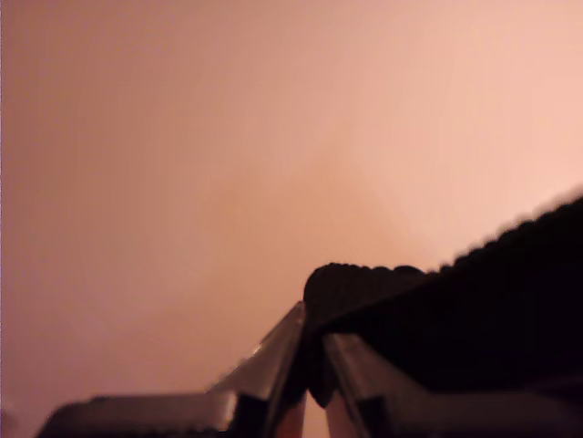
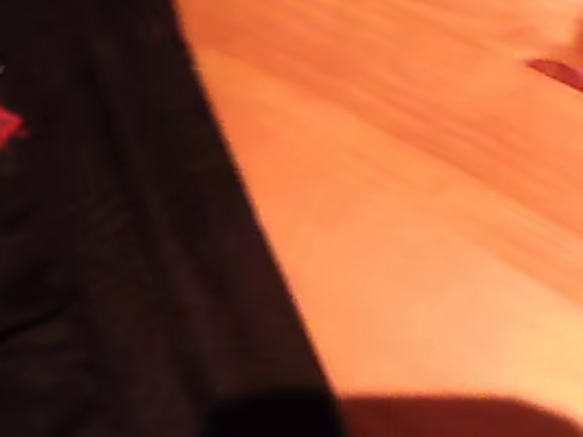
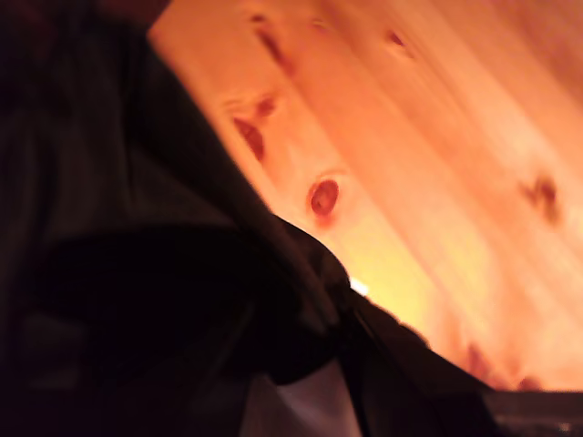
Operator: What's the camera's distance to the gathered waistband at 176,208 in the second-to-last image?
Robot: It's 10.2 inches away.
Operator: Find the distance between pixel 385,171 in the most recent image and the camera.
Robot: I'd estimate 10.2 inches.
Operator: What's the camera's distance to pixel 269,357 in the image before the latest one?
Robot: Its depth is about 9.3 inches.
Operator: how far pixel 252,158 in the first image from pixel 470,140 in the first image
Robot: Around 10.2 inches.
